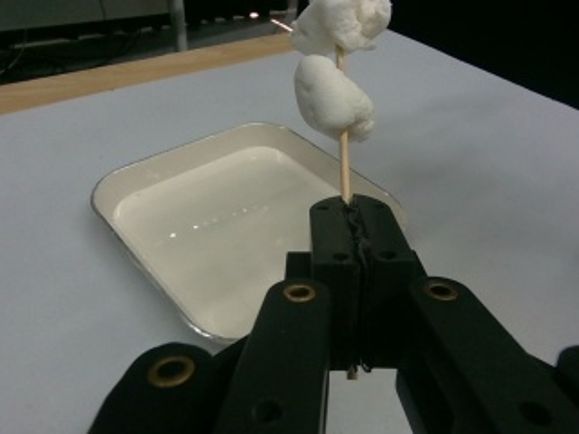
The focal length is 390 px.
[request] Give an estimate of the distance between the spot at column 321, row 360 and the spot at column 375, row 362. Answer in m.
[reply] 0.031 m
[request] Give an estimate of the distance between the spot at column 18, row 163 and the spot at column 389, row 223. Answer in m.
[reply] 0.283 m
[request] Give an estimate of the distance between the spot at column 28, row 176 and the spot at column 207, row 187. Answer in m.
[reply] 0.118 m
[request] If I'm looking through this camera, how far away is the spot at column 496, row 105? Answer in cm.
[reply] I'd say 41.3 cm.
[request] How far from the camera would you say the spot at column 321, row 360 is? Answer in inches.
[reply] Its depth is about 2.2 in.
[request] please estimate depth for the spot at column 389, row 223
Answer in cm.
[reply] Estimated at 9.3 cm.
